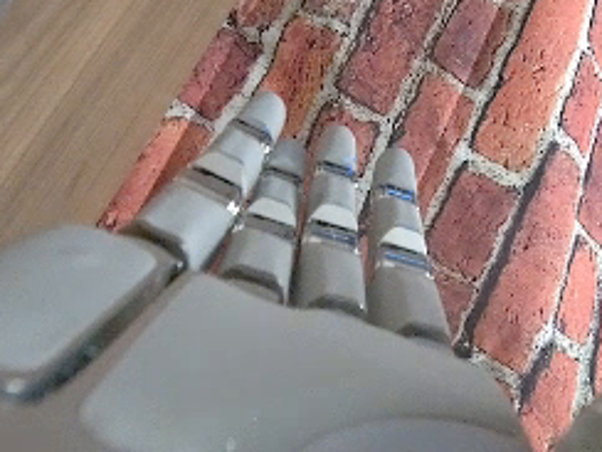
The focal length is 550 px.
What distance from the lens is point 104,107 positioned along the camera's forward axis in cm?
39.2

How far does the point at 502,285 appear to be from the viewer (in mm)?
472

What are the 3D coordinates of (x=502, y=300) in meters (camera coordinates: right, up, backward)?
(0.181, -0.061, -0.472)

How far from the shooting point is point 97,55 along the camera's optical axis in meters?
0.346

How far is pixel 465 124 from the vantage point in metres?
0.485

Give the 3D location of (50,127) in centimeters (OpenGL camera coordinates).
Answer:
(-14.2, 5.5, -34.4)

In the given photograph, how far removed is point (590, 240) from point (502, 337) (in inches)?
5.31

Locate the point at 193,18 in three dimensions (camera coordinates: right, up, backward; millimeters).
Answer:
(-84, 158, -457)

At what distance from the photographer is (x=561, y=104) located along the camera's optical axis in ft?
1.563

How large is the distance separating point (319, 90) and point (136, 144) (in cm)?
16.5

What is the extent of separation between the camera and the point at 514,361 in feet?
1.543

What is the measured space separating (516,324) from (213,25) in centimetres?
37.0

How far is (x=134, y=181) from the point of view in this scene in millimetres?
519

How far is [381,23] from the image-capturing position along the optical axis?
50.6 centimetres

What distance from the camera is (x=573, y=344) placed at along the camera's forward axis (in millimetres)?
483
